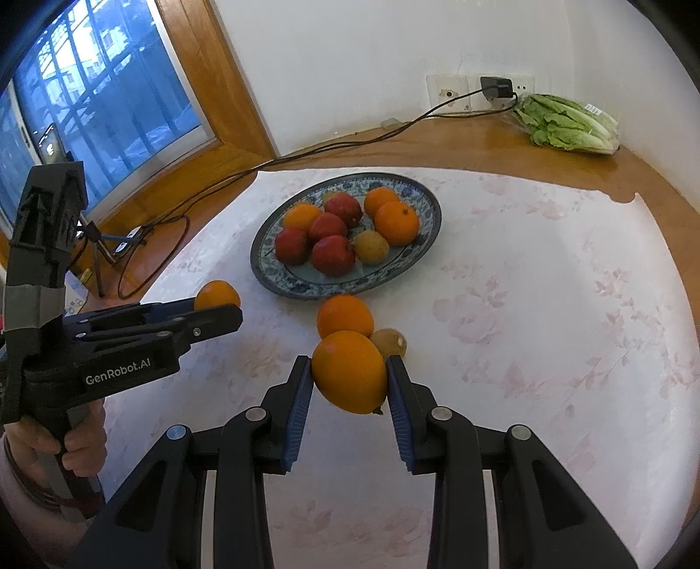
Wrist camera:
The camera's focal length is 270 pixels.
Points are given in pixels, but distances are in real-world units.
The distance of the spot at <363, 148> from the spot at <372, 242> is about 30.0 centimeters.
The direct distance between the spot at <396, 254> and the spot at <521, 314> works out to 10.5 centimeters.
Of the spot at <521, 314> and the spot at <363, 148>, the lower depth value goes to the spot at <521, 314>.
